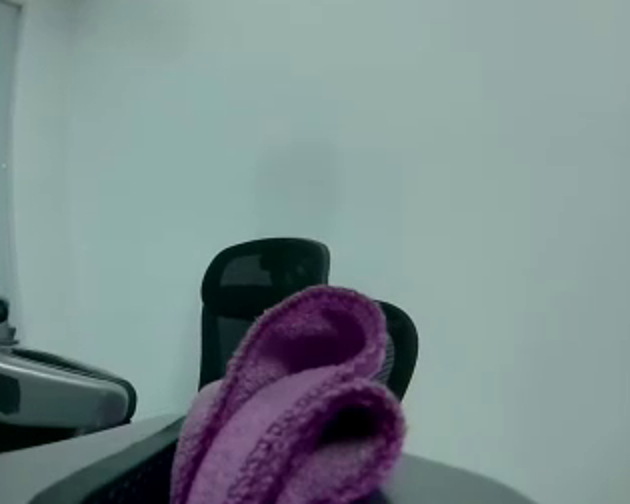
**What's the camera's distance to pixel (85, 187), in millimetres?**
The depth is 1095 millimetres.

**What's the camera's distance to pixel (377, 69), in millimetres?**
The depth is 729 millimetres.

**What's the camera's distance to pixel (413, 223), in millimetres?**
The depth is 733 millimetres.

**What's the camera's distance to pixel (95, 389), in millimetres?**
The depth is 109 millimetres.

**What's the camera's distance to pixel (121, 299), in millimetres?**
The depth is 1054 millimetres.

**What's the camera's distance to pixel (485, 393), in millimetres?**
The depth is 702 millimetres.

